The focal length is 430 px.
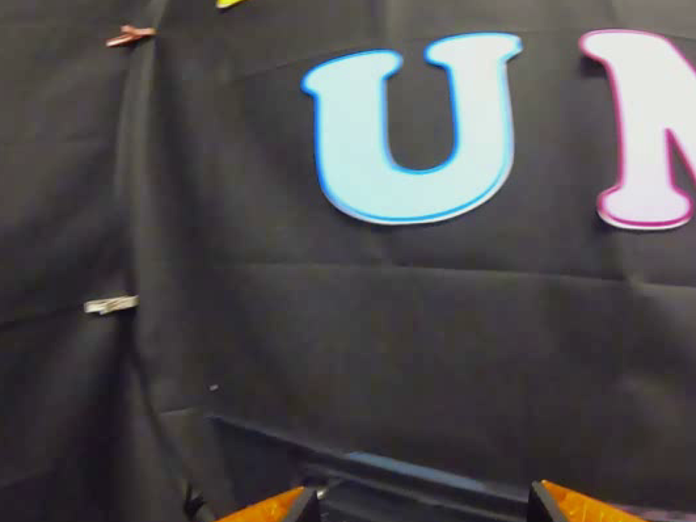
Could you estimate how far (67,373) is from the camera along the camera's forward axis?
2.419ft

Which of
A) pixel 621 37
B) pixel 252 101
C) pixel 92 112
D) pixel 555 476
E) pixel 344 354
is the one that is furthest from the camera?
pixel 92 112

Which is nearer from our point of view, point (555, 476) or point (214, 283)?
point (555, 476)

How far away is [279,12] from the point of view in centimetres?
68.9

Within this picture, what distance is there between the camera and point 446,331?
1.830 ft

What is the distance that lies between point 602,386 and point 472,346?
0.607 feet

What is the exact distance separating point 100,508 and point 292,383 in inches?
25.99

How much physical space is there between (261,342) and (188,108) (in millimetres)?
566

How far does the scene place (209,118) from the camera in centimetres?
76.9

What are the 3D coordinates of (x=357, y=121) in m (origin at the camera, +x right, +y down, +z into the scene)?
(0.006, -0.239, 0.610)

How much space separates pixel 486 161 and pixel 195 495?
100.0cm

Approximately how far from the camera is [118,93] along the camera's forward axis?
860mm

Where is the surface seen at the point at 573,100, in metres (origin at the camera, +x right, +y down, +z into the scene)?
(0.271, -0.247, 0.458)

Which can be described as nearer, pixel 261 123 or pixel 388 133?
pixel 388 133

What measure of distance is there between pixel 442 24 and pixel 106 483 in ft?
3.992

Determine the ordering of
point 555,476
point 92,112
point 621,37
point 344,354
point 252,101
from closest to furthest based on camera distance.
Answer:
1. point 621,37
2. point 555,476
3. point 344,354
4. point 252,101
5. point 92,112

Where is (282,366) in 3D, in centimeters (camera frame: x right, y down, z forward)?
(-11.6, 20.1, 70.6)

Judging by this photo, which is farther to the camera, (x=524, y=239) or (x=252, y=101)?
(x=252, y=101)

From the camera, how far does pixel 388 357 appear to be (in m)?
0.603

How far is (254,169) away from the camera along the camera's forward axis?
709mm

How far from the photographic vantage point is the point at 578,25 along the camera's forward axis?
443 millimetres

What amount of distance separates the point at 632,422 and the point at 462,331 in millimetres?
277

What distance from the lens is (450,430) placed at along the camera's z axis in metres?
0.561
